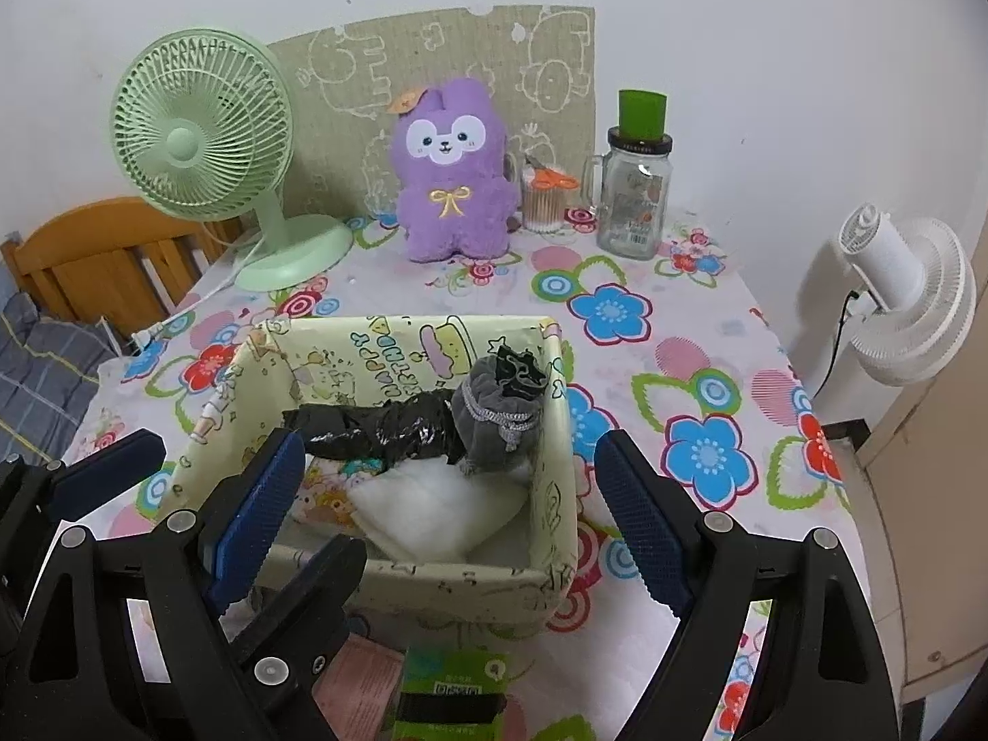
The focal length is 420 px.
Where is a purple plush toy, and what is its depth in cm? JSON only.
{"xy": [457, 200], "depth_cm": 44.1}
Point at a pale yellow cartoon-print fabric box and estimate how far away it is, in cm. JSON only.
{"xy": [370, 360], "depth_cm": 26.6}
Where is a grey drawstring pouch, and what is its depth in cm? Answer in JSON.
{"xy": [495, 425], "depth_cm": 20.7}
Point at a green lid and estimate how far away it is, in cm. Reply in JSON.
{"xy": [642, 111], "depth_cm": 35.0}
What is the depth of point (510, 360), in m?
0.20
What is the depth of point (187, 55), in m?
0.27
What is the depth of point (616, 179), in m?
0.40
